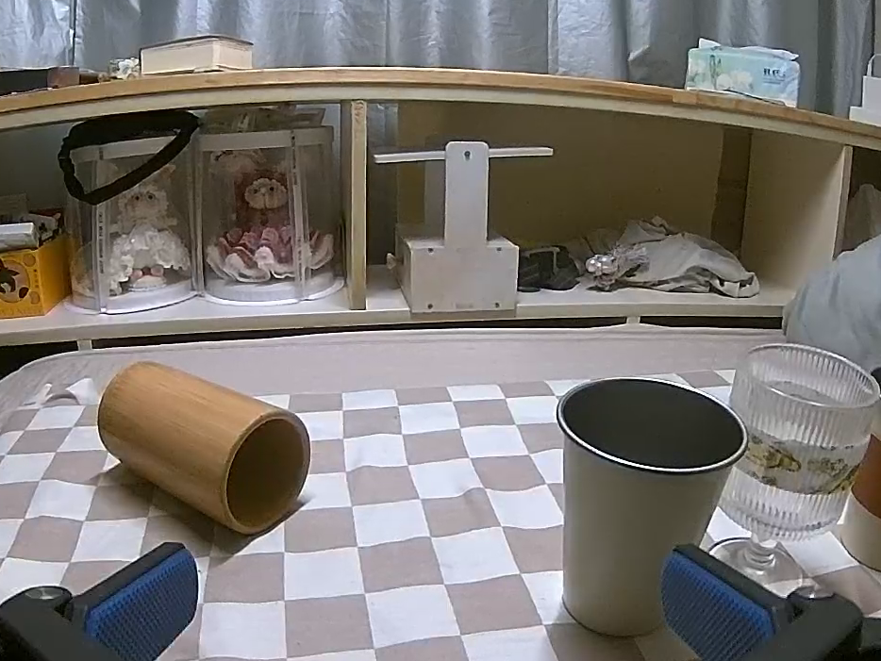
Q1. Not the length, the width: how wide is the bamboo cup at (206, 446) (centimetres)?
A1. approximately 7 cm

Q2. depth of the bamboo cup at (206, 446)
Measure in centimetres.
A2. approximately 36 cm

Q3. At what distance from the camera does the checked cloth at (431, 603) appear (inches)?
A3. approximately 13 in

